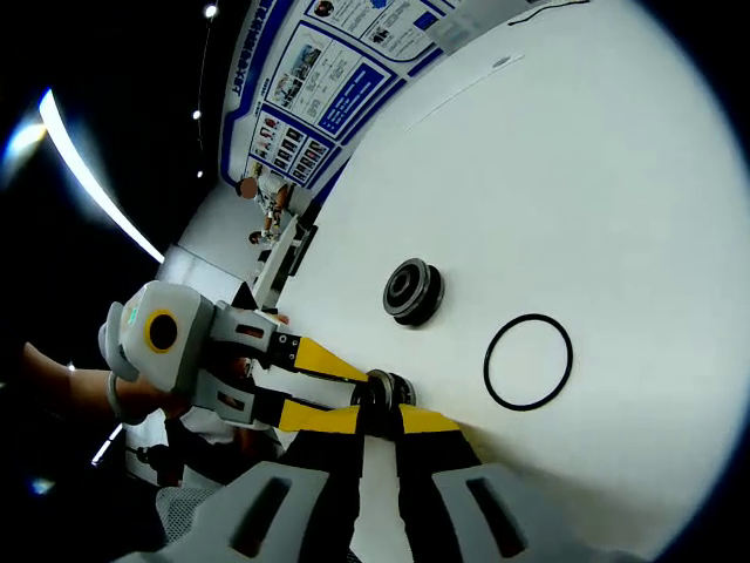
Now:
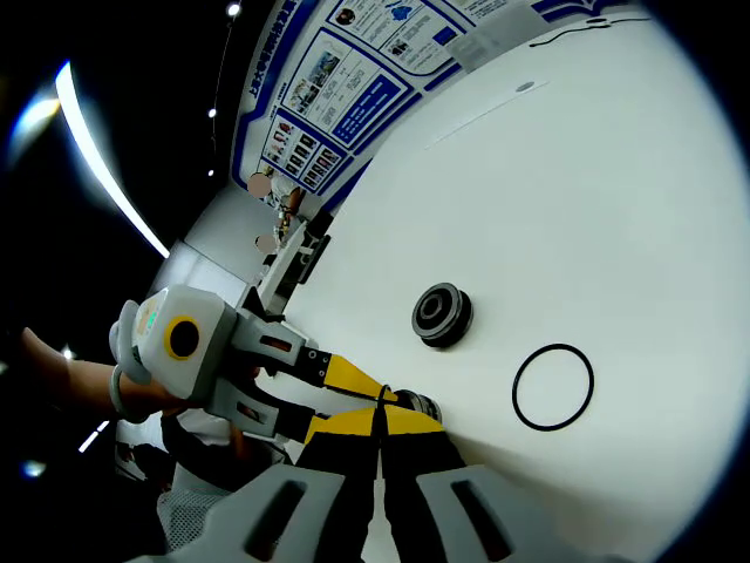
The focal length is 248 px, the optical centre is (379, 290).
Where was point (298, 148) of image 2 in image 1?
[285, 142]
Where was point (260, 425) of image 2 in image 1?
[239, 412]
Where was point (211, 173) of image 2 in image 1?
[200, 174]
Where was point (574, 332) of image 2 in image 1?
[549, 301]
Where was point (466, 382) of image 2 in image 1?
[438, 360]
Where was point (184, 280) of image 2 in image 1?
[181, 284]
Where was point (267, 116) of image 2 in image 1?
[252, 113]
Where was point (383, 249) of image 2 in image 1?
[363, 233]
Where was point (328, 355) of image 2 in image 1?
[298, 338]
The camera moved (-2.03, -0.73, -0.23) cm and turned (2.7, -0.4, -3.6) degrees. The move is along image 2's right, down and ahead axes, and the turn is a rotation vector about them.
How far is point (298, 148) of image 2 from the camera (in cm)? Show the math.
Match in image 1: (285, 142)
Lens distortion: too large to triangulate
Depth by eye ≈ 269.8 cm
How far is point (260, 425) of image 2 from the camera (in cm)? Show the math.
Match in image 1: (239, 412)
Lens distortion: too large to triangulate
Depth by eye ≈ 12.8 cm
